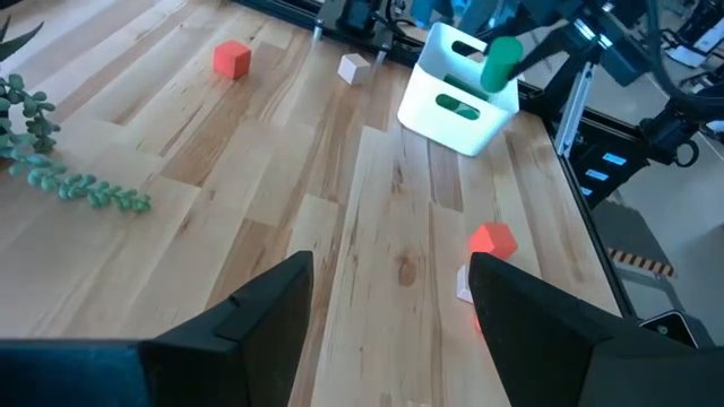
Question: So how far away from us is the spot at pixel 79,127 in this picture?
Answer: Approximately 326 mm.

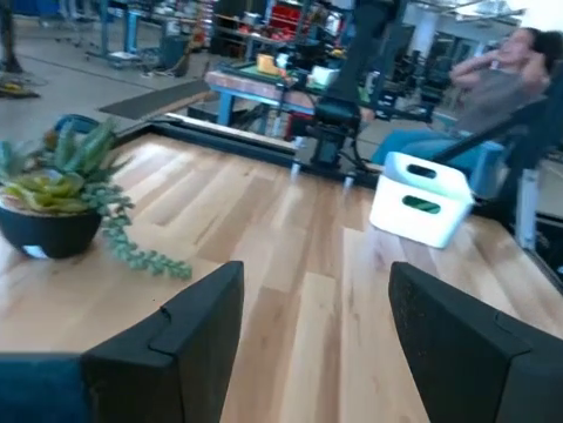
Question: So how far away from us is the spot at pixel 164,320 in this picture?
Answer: Approximately 70 mm.

